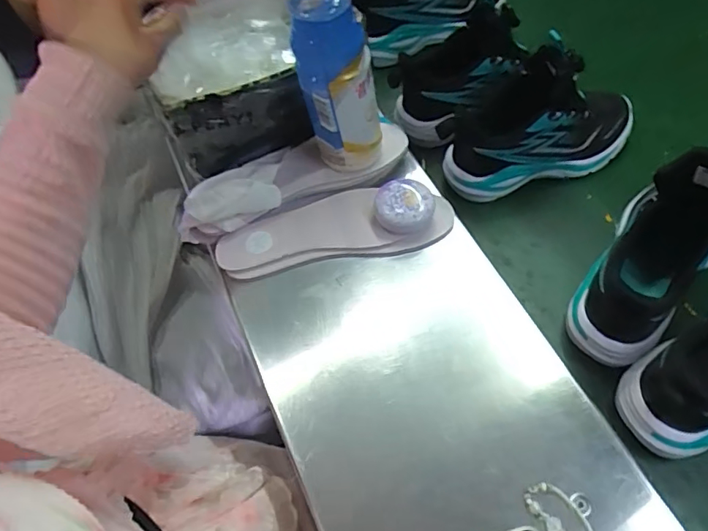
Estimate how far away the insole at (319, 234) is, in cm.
52.6
